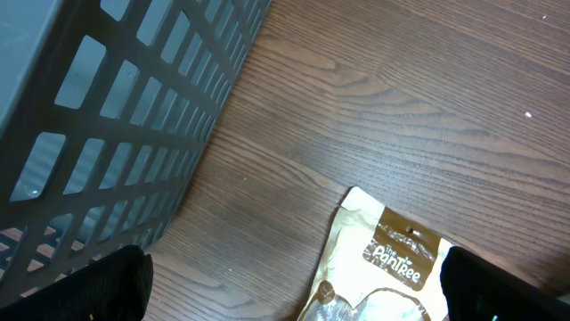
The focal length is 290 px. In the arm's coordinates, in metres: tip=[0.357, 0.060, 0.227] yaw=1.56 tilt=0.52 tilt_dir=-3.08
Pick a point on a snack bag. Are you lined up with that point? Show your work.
Snack bag: pixel (377, 277)
Going straight down, the gripper lands at: (295, 203)
Offset right in the picture ≈ 0.087 m
Offset up in the picture ≈ -0.075 m
Picture right, in the arm's axes = (cos(yaw), sin(yaw)) = (cos(1.56), sin(1.56)) = (0.011, 1.000)
Picture up, in the arm's axes = (-sin(yaw), cos(yaw)) = (-1.000, 0.011)
Move = offset right × picture right + offset up × picture up = 0.087 × (0.011, 1.000) + (-0.075) × (-1.000, 0.011) = (0.076, 0.086) m
Goal = tip + move = (0.357, 0.060) + (0.076, 0.086) = (0.433, 0.146) m
Length of the move = √(0.076² + 0.086²) = 0.115 m
Lined up (within 0.02 m)? 0.115 ≥ 0.02, so no
